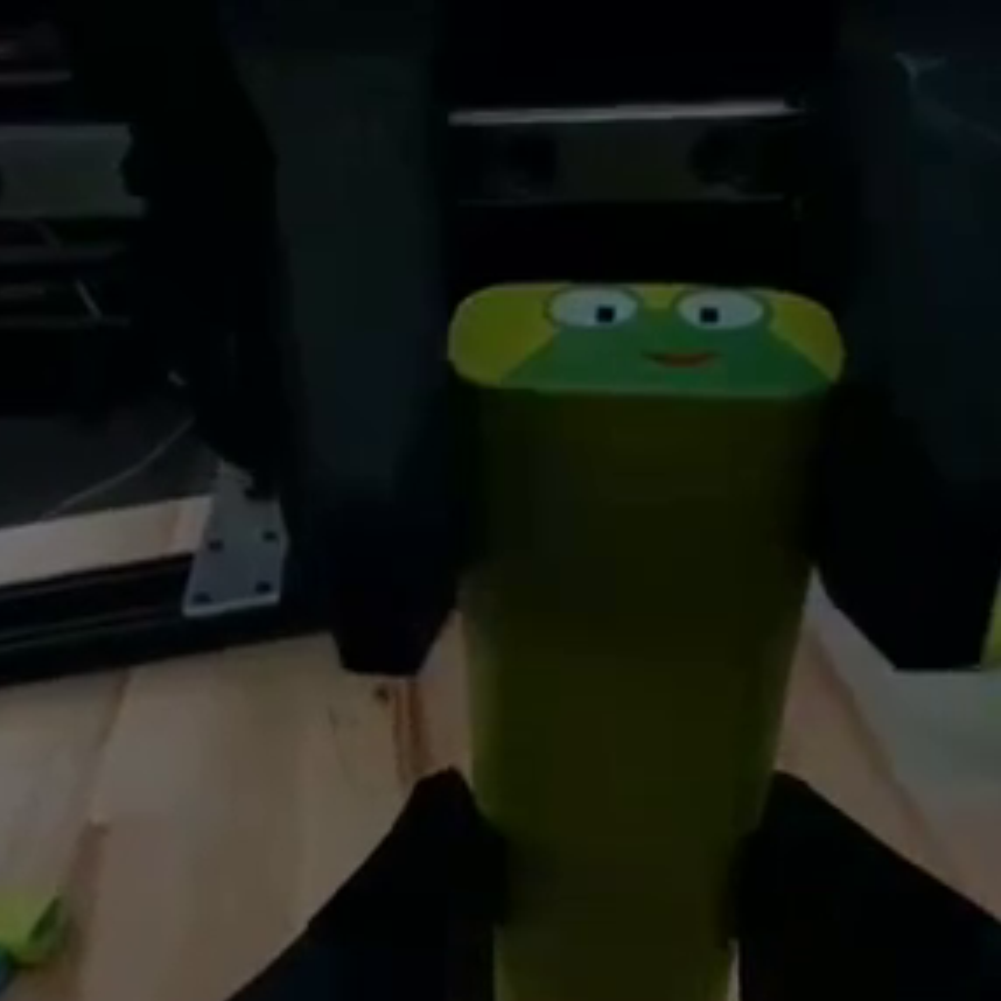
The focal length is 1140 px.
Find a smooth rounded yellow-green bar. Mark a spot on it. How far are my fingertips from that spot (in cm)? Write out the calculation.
Where the fingertips would meet: pixel (616, 835), depth ≈ 11.0 cm
Smooth rounded yellow-green bar: pixel (649, 383), depth ≈ 6.9 cm
Forward = object depth - fingertip depth = 6.9 - 11.0 = -4.1 cm
Right of the fingertips ≈ -0.2 cm
Down from the fingertips ≈ -3.5 cm
Total distance = √(forward² + right² + down²) = √((-4.1)² + (-0.2)² + (-3.5)²) = 5.4 cm
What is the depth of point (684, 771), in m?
0.09
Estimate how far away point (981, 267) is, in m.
0.07
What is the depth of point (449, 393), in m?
0.07
